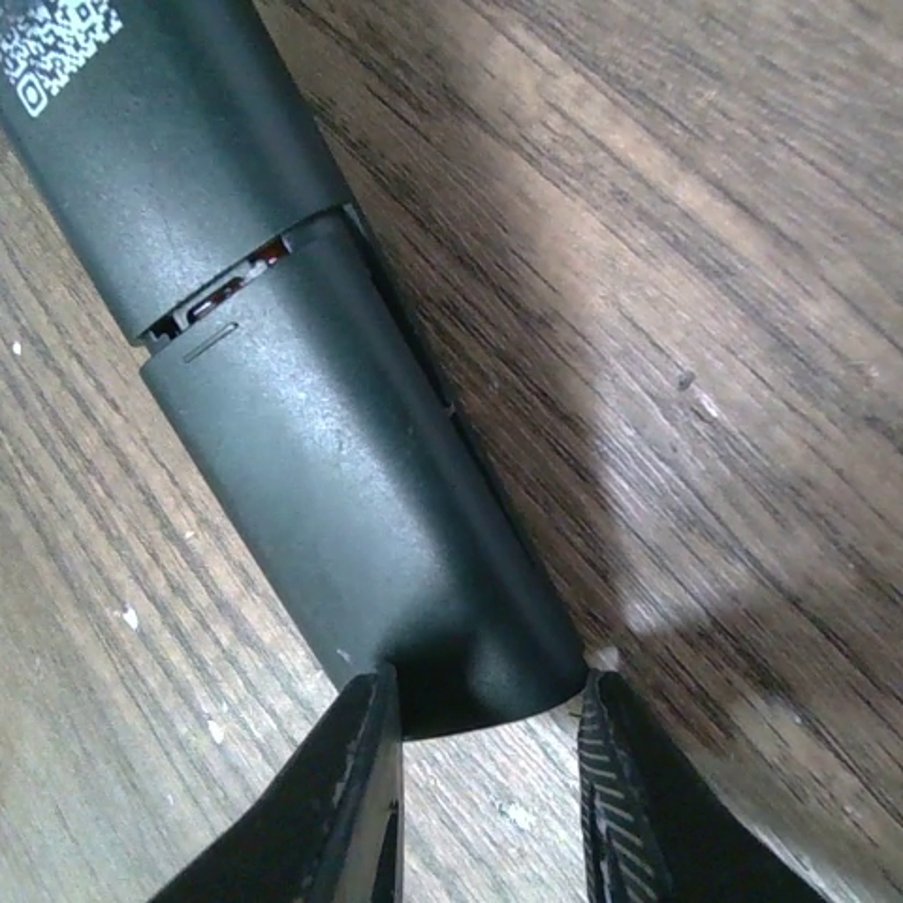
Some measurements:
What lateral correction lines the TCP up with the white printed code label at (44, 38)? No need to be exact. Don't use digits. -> left two inches
